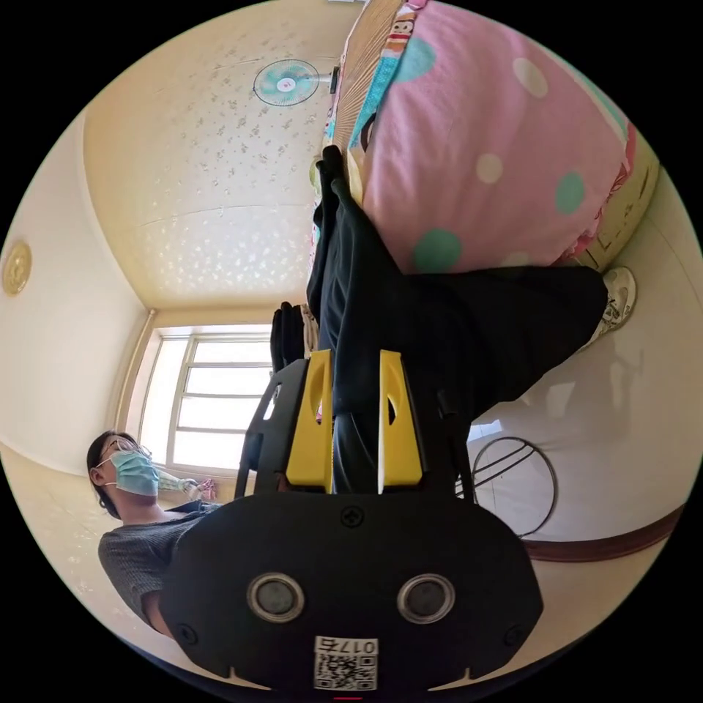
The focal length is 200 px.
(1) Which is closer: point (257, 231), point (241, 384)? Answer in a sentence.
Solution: It's point (257, 231).
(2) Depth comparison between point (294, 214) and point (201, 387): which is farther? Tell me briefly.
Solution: Point (201, 387).
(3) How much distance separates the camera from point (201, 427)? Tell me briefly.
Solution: 1.90 m or so.
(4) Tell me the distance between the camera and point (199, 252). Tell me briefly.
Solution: 1.61 m.
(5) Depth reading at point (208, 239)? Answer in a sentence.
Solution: The depth is 1.51 m.
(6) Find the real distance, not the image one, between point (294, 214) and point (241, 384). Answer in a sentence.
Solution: The distance is about 1.91 m.
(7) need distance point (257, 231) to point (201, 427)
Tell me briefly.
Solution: Straight line: 2.17 m.
